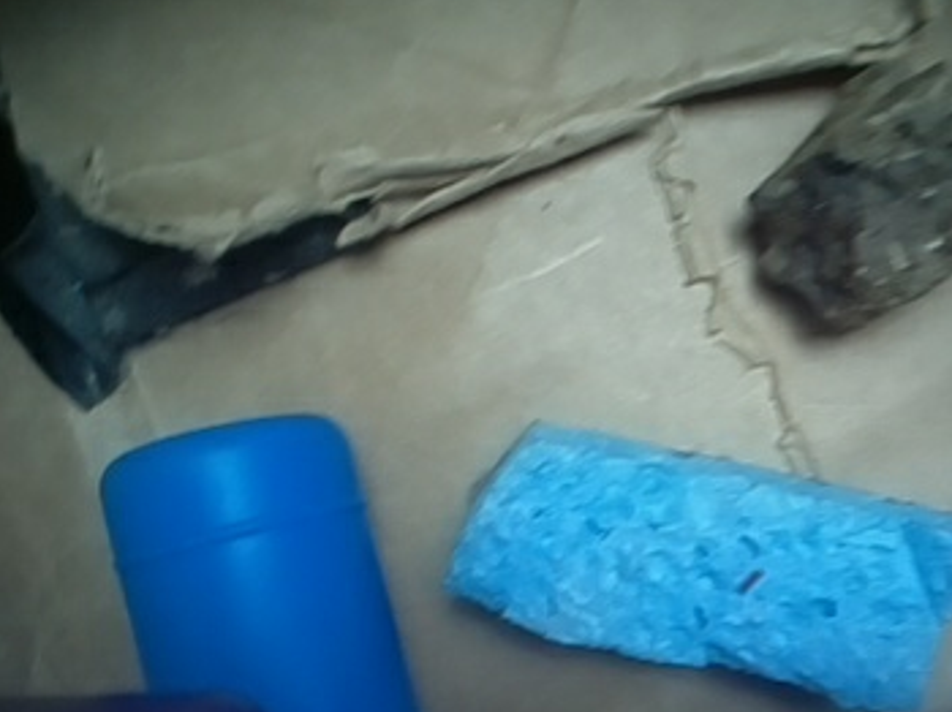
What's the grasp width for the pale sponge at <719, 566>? about 3 centimetres
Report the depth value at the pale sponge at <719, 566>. about 12 centimetres
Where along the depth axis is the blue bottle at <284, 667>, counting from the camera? about 11 centimetres
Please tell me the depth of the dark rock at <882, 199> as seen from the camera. about 12 centimetres
